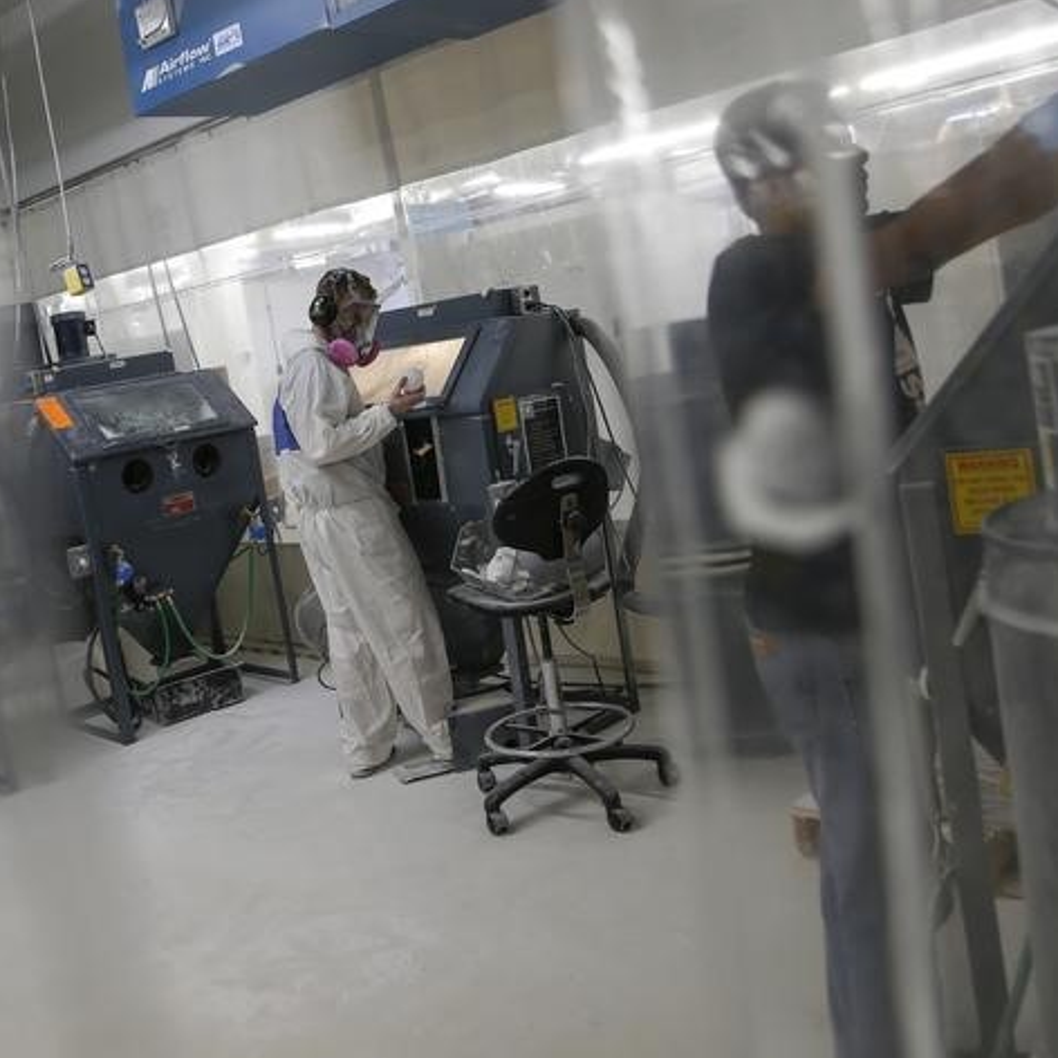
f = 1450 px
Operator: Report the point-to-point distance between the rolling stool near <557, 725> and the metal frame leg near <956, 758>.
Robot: 253 centimeters.
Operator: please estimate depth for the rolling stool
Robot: 468 centimeters.
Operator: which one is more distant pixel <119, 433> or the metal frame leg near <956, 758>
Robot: Pixel <119, 433>.
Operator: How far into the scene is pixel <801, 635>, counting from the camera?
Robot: 200 centimeters.
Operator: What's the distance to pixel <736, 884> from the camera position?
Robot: 209 centimeters.
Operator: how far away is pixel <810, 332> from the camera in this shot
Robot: 196 centimeters.
